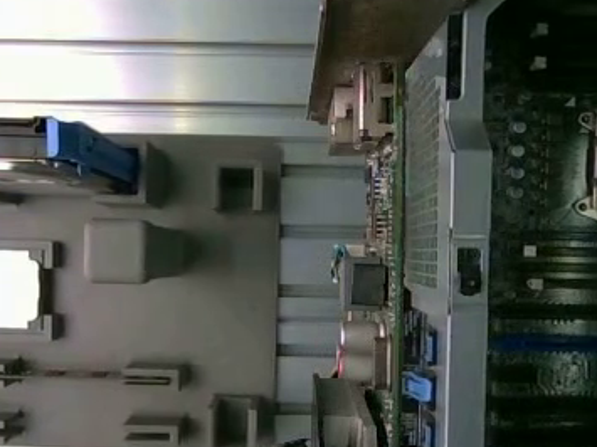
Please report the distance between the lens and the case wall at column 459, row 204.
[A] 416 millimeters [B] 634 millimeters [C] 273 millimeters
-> [C] 273 millimeters
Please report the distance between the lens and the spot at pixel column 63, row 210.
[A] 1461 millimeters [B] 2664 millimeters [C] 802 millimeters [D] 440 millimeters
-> [D] 440 millimeters
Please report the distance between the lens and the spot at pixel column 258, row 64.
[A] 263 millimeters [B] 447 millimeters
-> [B] 447 millimeters
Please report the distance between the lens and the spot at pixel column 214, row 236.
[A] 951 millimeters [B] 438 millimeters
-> [B] 438 millimeters
